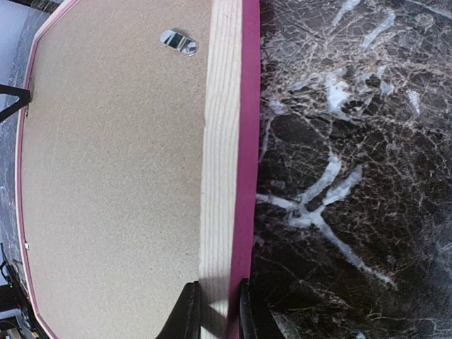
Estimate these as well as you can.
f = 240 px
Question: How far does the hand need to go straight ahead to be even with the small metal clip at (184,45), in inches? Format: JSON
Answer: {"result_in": 2.5}

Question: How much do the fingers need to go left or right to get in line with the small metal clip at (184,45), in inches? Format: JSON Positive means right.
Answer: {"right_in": -0.7}

